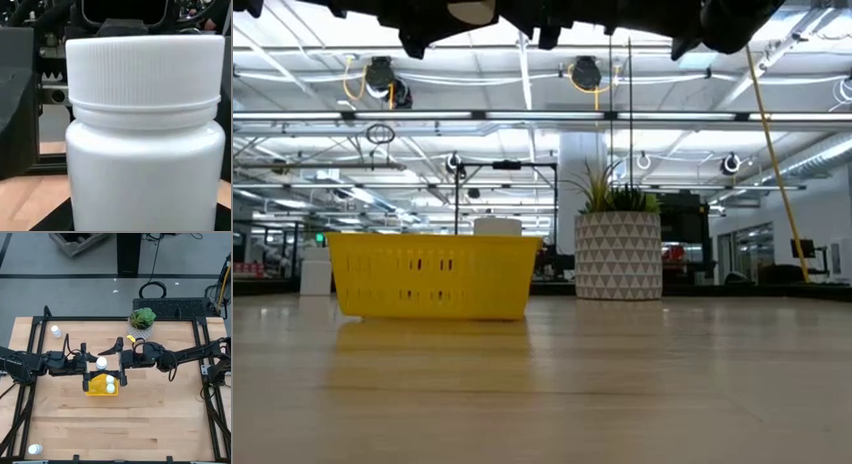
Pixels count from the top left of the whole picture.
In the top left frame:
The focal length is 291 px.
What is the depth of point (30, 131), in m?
0.10
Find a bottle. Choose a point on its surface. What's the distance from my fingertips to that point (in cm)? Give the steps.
Where the fingertips would meet: pixel (132, 202), depth ≈ 11.0 cm
Bottle: pixel (143, 168), depth ≈ 6.0 cm
Forward = object depth − fingertip depth = 6.0 − 11.0 = -5.0 cm
Right of the fingertips ≈ -0.2 cm
Down from the fingertips ≈ -1.6 cm
Total distance = √(forward² + right² + down²) = √((-5.0)² + (-0.2)² + (-1.6)²) = 5.3 cm
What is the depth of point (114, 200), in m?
0.07
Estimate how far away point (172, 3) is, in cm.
15.0
